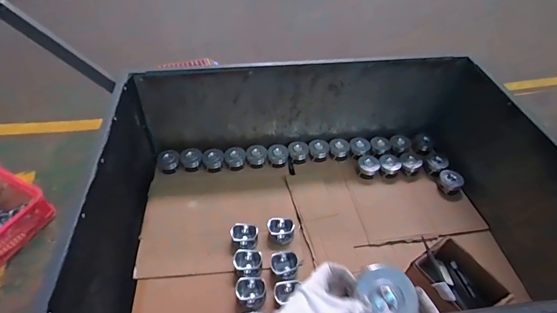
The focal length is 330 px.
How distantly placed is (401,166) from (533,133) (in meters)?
0.38

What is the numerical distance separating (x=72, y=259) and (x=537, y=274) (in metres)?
1.06

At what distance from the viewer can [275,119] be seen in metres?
1.13

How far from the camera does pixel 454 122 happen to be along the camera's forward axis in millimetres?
1061

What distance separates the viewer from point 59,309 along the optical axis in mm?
536

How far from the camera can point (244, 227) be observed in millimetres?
951

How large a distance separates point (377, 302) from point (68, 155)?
1.59 m

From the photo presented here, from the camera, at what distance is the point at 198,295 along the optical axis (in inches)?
33.41

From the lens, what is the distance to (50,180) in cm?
148.7

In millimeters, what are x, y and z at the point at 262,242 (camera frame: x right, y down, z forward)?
(-47, 246, 939)

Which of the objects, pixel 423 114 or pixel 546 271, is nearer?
pixel 546 271

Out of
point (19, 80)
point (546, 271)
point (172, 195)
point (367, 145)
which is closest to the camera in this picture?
point (546, 271)

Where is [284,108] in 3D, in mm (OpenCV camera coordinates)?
(19, -160, 1108)

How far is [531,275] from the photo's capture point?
0.85 meters

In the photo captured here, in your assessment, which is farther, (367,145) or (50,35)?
(367,145)

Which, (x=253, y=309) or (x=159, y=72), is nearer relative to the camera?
(x=253, y=309)

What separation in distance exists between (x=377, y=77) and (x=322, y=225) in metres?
0.50

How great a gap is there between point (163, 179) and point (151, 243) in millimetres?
250

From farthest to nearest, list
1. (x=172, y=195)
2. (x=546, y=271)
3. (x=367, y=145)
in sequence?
(x=367, y=145) > (x=172, y=195) > (x=546, y=271)

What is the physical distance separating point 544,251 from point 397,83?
599mm

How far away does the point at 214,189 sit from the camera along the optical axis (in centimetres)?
109.3

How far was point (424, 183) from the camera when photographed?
3.588 feet

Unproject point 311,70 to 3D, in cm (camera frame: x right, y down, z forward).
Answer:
(9.9, -26.1, 100.3)
